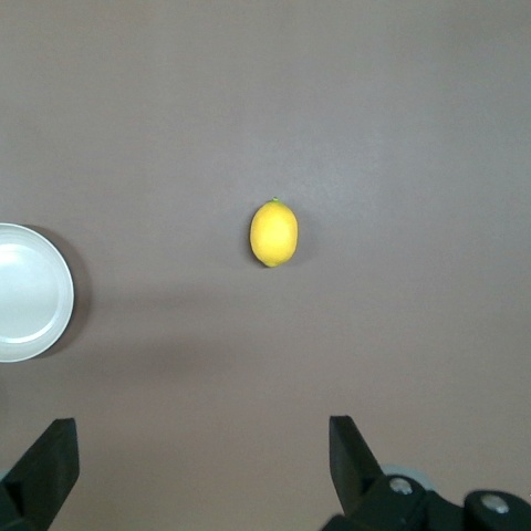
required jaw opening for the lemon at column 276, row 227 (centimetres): 6.2
